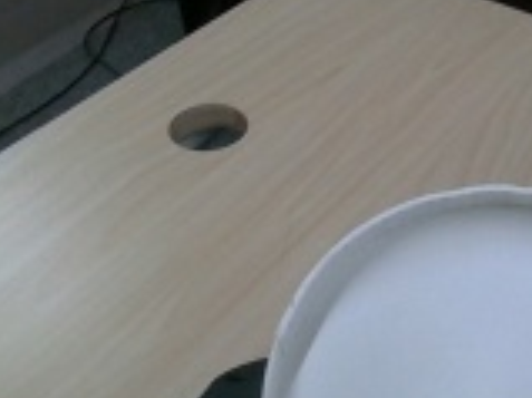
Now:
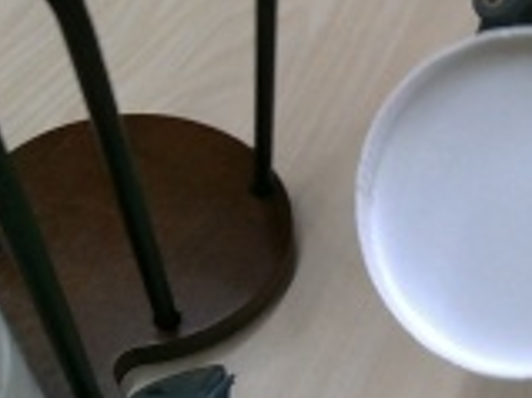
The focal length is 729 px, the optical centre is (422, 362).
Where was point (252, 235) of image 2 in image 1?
out of view
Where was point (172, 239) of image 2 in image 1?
out of view
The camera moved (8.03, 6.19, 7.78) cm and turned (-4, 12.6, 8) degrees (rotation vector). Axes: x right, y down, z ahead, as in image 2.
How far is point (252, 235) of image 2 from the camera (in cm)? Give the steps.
In image 1: out of view, so can't triangulate
Estimated depth ≈ 24.9 cm
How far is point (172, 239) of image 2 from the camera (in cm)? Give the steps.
In image 1: out of view, so can't triangulate
Estimated depth ≈ 24.2 cm
